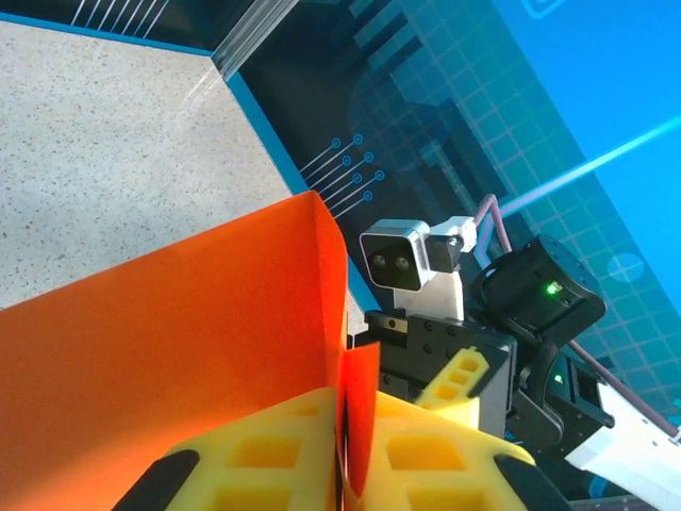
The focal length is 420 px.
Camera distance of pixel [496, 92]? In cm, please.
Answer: It's about 60.7 cm away.
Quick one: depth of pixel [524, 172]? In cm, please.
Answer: Depth: 61.8 cm.
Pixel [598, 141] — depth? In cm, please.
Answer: It's about 55.8 cm away.
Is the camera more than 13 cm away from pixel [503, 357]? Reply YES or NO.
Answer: YES
